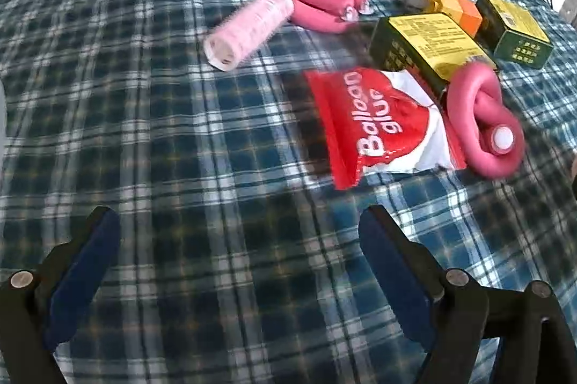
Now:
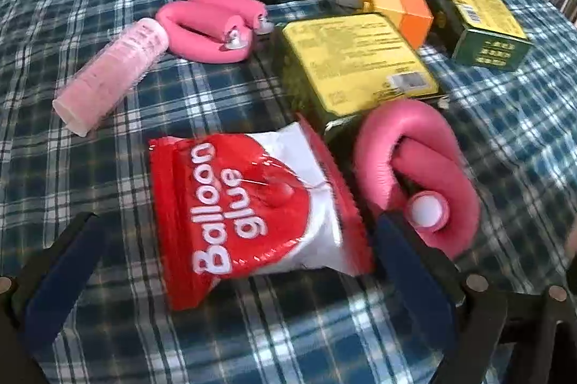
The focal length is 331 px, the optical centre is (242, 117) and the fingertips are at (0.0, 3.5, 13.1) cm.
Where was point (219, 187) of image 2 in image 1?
[367, 100]
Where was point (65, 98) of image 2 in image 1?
[225, 36]
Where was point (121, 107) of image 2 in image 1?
[256, 54]
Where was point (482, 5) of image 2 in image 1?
[516, 15]
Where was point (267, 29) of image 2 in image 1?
[367, 11]
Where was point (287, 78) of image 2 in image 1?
[395, 54]
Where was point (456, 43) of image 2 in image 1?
[497, 42]
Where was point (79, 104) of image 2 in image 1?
[238, 41]
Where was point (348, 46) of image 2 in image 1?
[435, 35]
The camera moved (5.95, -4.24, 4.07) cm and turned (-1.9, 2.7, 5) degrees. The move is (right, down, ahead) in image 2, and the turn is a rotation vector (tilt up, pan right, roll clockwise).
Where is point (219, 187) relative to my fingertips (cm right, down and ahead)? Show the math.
Match in image 1: (367, 100)
Lens distortion: small
Corrected for the turn = (367, 100) rotated by (1.9, -2.7, -5) degrees = (347, 79)
Shift in x = 347 − 219 = 128 px
Pixels from centre = 347 − 242 = 105 px
Depth = (focal length × move right − pixels from centre × move ahead) ÷ shift = (331 × 5.95 − 105 × 4.07) ÷ 128 = (1969.45 − 427.35) ÷ 128 = 1542.1 ÷ 128 = 12.0 cm
Right of the camera = (x − centre x) × depth ÷ focal length = (219 − 242) × 12.0 ÷ 331 = -0.8 cm
Down from the camera = (y − centre y) × depth ÷ focal length = (187 − 117) × 12.0 ÷ 331 = 2.5 cm
From the fingertips = (right, down, depth) − fingertips = (-0.8, 2.5, 12.0) − (0.0, 3.5, 13.1) = (-0.8, -1.0, -1.1) cm
Would the fingertips close on that exact spot? maybe
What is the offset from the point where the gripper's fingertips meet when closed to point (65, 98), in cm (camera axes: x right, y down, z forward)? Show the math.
Match in image 1: (225, 36)
Lens distortion: too large to triangulate
Estimated depth ≈ 13.9 cm
Right of the camera ≈ -8.3 cm
Down from the camera ≈ -0.9 cm
From the fingertips = (right, down, depth) − fingertips = (-8.3, -0.9, 13.9) − (0.0, 3.5, 13.1) = (-8.3, -4.4, 0.8) cm
Would the fingertips close on that exact spot? no
